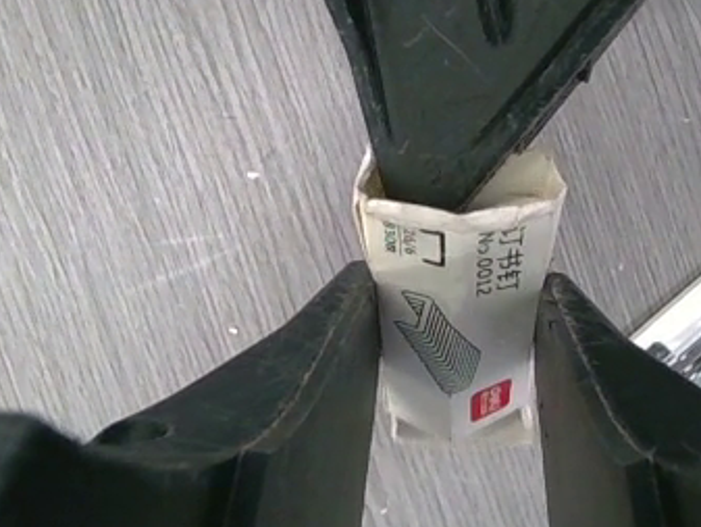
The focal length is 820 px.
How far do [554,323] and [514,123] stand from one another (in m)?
0.03

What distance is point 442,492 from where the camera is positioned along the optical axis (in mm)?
273

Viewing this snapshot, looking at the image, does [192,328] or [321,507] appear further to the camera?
[192,328]

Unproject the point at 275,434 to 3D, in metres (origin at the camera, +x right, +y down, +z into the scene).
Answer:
(-0.006, 0.015, 0.077)

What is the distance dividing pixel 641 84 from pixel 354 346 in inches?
7.18

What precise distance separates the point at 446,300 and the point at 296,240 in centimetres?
13.7

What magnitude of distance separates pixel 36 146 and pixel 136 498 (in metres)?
0.23

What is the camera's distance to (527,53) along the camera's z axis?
0.337ft

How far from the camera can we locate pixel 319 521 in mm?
91

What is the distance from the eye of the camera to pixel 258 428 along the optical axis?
0.260ft

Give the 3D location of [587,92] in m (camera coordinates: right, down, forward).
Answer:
(0.077, -0.055, 0.255)

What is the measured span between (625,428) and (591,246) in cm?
19.5

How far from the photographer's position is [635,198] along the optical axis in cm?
25.9

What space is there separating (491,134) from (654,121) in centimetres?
16.5

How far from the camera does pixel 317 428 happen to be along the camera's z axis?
0.09m

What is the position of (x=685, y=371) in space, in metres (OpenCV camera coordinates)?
(0.103, 0.034, 0.242)

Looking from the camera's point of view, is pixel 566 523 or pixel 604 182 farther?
pixel 604 182

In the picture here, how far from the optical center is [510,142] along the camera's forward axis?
114mm

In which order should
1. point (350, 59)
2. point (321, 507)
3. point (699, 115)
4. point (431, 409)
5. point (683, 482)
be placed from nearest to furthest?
1. point (683, 482)
2. point (321, 507)
3. point (350, 59)
4. point (431, 409)
5. point (699, 115)

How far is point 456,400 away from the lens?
0.476 ft

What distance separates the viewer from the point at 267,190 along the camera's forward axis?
262 mm

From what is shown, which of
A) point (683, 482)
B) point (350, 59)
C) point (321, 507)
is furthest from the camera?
point (350, 59)

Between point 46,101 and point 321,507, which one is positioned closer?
point 321,507
